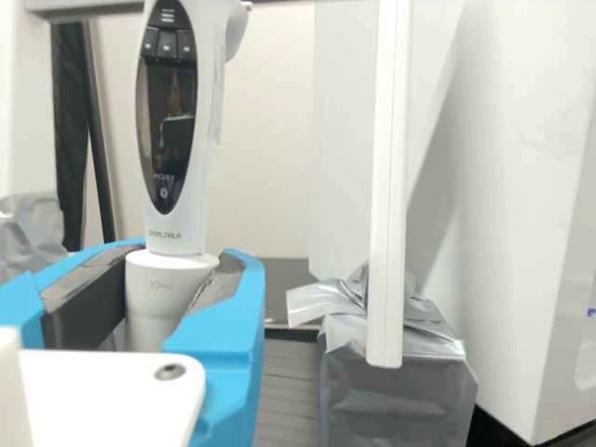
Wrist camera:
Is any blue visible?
Yes, on the gripper.
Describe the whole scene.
A blue gripper with dark pads holds an upright white device that has buttons and a dark, glossy display. Behind it are white panels and an upright white post, with a block wrapped in silver material near the post's lower end. A large white surface fills the right side.
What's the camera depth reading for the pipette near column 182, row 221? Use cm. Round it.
Approx. 12 cm.
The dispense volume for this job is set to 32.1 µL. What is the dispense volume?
The dispense volume is 32.1 µL.
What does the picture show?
A blue gripper holds a white handheld device with a dark display, near white panels and a silver-wrapped block.
